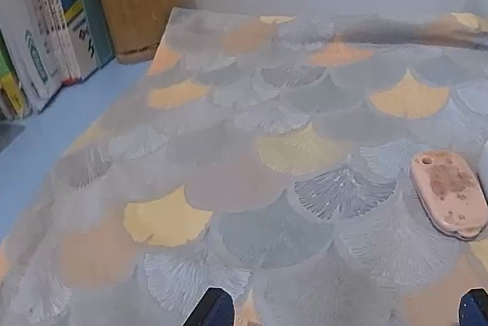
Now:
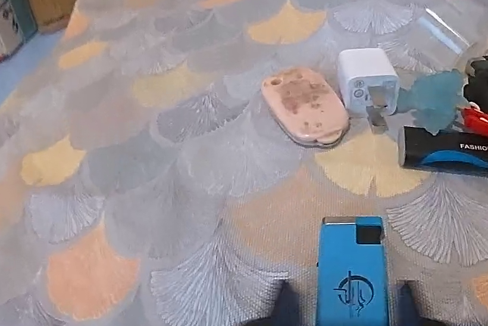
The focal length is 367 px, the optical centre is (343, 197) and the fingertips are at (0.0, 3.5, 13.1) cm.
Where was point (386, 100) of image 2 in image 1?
out of view
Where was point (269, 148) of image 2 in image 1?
[426, 235]
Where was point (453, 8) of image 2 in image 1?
out of view
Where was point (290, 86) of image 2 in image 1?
[439, 170]
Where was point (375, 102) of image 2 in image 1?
out of view
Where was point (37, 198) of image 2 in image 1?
[154, 258]
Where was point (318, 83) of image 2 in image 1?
[465, 171]
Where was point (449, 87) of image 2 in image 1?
out of view
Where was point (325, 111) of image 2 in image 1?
[470, 204]
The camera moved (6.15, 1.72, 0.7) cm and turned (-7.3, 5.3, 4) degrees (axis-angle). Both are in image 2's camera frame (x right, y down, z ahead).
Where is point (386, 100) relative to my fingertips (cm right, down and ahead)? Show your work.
Same point in image 1: out of view, so can't triangulate
Depth ~ 18.0 cm
Right of the camera ~ 2.2 cm
Down from the camera ~ -4.9 cm
Offset = (right, down, depth) - fingertips = (2.2, -4.9, 18.0) - (0.0, 3.5, 13.1) = (2.2, -8.4, 4.9) cm
Would closing now pinch that exact spot? no
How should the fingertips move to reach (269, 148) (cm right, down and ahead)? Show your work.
Same point in image 1: (426, 235)
Lens distortion: small
With the camera's turn undone = (426, 235) rotated by (7.3, -5.3, -4) degrees = (391, 183)
Disparity in x = 391 - 269 = 122 px
Pixels from centre = 391 - 343 = 48 px
Depth = (focal length * move right - pixels from centre * move ahead) / disparity = (367 * 6.15 - 48 * 0.7) / 122 = (2257.05 - 33.6) / 122 = 2223.45 / 122 = 18.2 cm
Right of the camera = (x - centre x) * depth / focal length = (269 - 343) * 18.2 / 367 = -3.7 cm
Down from the camera = (y - centre y) * depth / focal length = (148 - 197) * 18.2 / 367 = -2.4 cm
Offset = (right, down, depth) - fingertips = (-3.7, -2.4, 18.2) - (0.0, 3.5, 13.1) = (-3.7, -5.9, 5.1) cm
Would closing now pinch that exact spot? no
